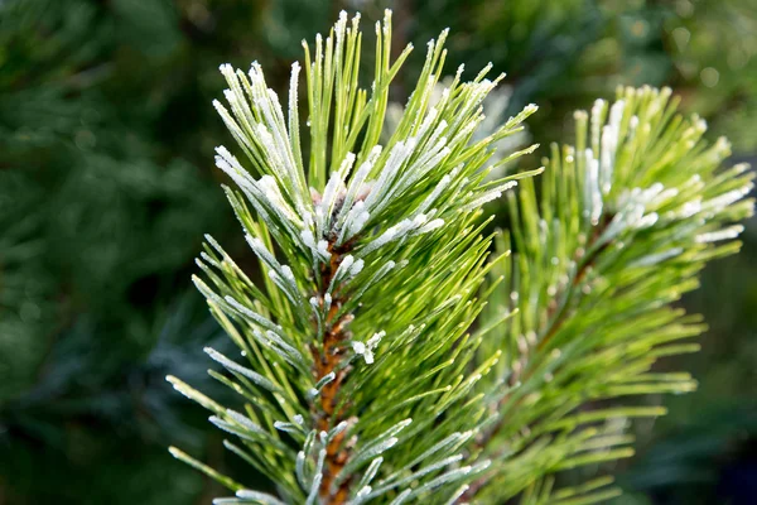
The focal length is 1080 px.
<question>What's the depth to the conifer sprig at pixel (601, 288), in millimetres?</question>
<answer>347</answer>
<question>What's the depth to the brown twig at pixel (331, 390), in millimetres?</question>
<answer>306</answer>
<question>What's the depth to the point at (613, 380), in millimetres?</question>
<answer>350</answer>
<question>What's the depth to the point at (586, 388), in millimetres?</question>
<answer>349</answer>
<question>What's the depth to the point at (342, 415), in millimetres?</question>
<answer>312</answer>
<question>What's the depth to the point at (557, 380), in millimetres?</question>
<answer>347</answer>
